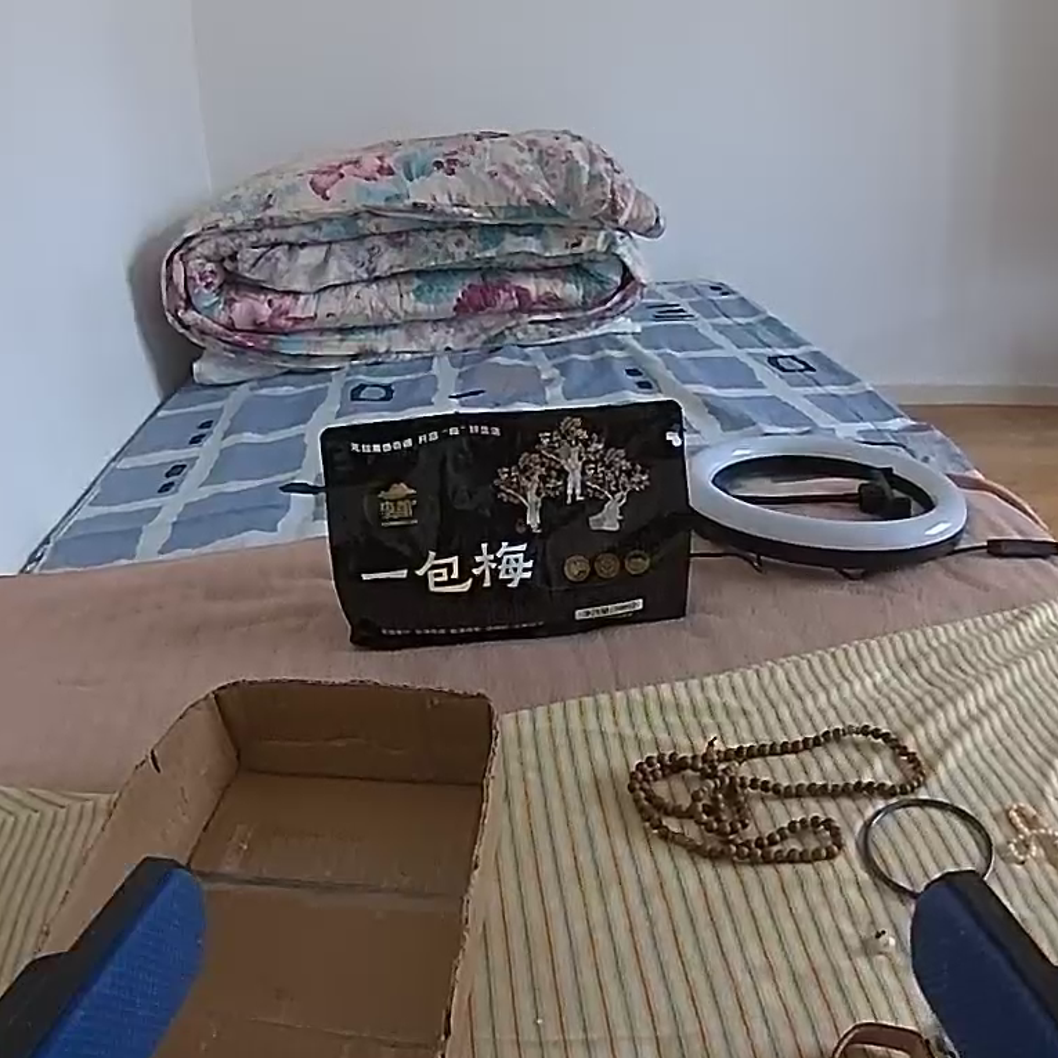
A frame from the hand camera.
**Question:** Would you mind estimating how wide the black snack bag at <548, 520> is? Tell me briefly.
**Answer:** Close to 0.147 m.

**Question:** How much length does the black snack bag at <548, 520> have? Tell me briefly.
**Answer:** 0.233 m, roughly.

**Question:** Can you tell me whether the cardboard box at <325, 808> or the black snack bag at <548, 520> is closer to the camera? Tell me briefly.
**Answer:** Closer: the cardboard box

